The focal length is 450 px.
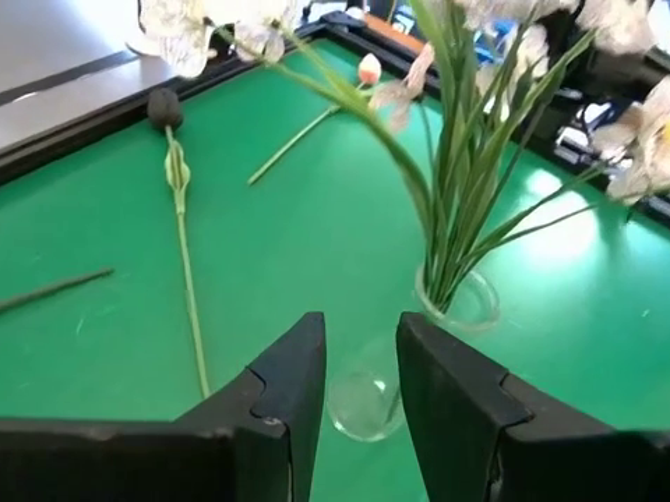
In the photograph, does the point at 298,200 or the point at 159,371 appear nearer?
the point at 159,371

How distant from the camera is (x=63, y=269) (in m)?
0.334

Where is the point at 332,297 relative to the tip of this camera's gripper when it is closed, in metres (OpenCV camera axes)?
(-0.006, 0.020, 0.283)

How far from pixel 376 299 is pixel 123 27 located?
251.0cm

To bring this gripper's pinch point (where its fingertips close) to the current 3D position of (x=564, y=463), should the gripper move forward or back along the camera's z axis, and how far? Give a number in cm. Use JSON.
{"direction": "back", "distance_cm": 6.4}

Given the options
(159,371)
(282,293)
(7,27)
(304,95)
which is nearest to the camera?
(159,371)

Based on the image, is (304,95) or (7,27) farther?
(7,27)

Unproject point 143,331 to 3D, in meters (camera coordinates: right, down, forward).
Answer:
(-0.141, 0.059, 0.322)

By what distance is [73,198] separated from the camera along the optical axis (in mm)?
380

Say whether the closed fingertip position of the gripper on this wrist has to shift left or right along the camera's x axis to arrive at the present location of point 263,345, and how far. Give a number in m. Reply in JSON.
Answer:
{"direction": "left", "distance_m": 0.059}

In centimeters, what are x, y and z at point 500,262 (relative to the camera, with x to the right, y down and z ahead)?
(17.4, 1.3, 49.1)

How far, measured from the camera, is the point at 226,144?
0.487 metres

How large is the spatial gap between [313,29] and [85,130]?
0.436 metres

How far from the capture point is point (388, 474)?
310mm

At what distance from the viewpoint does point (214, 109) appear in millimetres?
522

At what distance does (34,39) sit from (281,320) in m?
2.357

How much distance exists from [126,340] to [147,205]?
0.137 m

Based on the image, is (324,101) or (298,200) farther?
(324,101)

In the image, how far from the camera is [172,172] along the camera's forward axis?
1.383 feet

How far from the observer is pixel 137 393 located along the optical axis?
293 millimetres

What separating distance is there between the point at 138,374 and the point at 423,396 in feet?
0.891

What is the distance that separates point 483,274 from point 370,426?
0.218 m

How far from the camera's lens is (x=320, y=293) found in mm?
392

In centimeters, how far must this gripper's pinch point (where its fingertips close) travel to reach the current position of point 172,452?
7.8

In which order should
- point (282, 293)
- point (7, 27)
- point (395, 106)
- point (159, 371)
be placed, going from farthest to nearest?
point (7, 27) → point (282, 293) → point (159, 371) → point (395, 106)

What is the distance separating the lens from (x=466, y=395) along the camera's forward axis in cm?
6.7

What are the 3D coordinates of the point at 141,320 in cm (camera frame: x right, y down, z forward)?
(-14.5, 5.2, 32.7)
